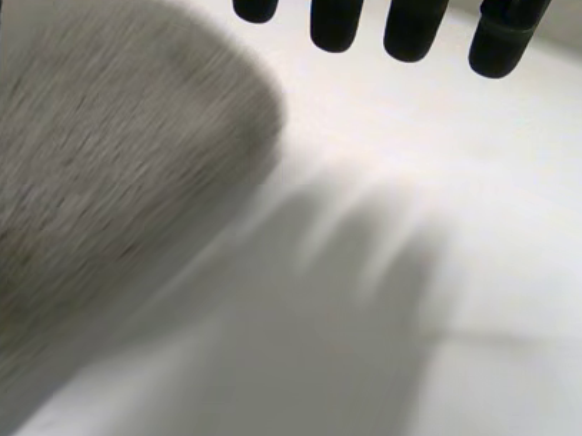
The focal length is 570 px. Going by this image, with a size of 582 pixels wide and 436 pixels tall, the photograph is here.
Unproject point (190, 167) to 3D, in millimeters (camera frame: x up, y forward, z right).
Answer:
(20, 231, -41)

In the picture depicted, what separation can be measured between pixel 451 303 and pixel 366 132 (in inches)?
4.89

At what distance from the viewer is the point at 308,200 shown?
9.21 inches

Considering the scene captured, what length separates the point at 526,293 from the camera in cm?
22.1

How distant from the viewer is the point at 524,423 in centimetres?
16.8

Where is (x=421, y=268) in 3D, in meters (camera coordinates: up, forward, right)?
(-0.019, 0.217, 0.048)

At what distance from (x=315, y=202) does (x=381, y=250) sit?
34 millimetres

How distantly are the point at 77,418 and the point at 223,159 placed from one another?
0.13 m

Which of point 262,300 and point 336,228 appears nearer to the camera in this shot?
point 262,300

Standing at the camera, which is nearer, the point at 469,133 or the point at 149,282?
the point at 149,282

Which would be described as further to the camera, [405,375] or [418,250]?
[418,250]

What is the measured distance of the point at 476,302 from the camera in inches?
8.21

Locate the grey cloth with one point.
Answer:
[35, 210]

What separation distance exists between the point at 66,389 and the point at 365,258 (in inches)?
4.60

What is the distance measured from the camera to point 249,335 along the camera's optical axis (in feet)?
0.55

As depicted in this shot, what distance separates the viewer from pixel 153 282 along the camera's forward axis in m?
0.17

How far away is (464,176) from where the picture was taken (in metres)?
0.29

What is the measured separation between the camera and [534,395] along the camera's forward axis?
0.18m
